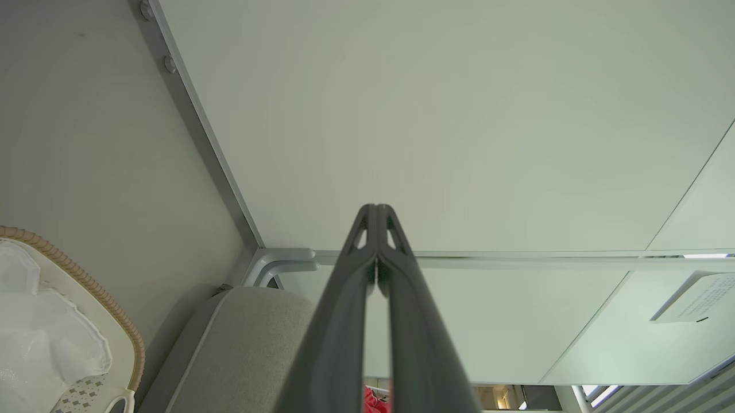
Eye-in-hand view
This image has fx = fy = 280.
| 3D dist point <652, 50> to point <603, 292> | 28.3 inches |
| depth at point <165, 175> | 23.0 inches |
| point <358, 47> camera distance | 19.9 inches |
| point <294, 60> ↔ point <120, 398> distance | 23.4 inches |
